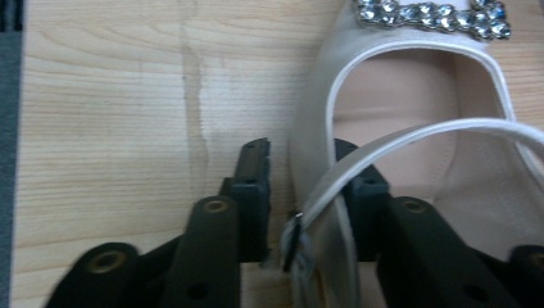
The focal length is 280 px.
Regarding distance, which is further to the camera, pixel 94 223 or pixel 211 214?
pixel 94 223

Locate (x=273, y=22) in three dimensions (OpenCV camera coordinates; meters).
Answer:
(0.001, -0.069, 0.145)

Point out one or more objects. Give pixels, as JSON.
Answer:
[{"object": "strap", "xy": [416, 135]}]

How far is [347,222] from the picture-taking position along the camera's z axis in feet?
0.255

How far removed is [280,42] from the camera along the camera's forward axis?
0.469 feet

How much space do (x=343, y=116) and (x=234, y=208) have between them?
0.086 metres

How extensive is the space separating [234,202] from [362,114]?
0.090 m

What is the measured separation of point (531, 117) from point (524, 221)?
0.073 m

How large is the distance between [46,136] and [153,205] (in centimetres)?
6.0

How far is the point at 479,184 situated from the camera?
11.3 cm

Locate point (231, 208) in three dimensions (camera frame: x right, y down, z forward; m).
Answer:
(-0.011, 0.014, 0.073)

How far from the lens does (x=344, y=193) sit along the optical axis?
82 mm

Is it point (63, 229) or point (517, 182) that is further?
point (63, 229)

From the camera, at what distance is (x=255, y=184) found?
0.079 m

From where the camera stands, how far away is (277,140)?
13.4 centimetres

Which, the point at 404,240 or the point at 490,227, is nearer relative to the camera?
the point at 404,240

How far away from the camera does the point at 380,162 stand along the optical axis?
119 millimetres

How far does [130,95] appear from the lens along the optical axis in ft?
0.439
